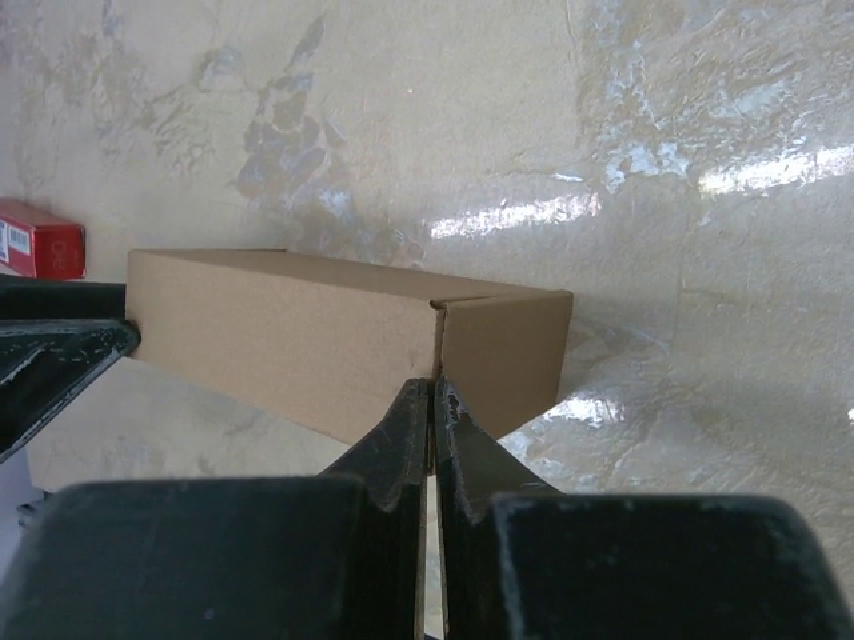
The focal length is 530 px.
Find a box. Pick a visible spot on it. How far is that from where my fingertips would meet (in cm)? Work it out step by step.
Where the fingertips would meet: pixel (432, 391), depth ≈ 14.9 cm
Box: pixel (315, 340), depth ≈ 16.9 cm
Ahead = object depth - fingertip depth = 16.9 - 14.9 = 2.0 cm
Right of the fingertips ≈ -3.8 cm
Down from the fingertips ≈ -1.4 cm
Distance = √(ahead² + right² + down²) = √(2.0² + (-3.8)² + (-1.4)²) = 4.5 cm
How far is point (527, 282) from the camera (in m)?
0.227
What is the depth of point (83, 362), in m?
0.233
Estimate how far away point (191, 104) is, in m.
0.354
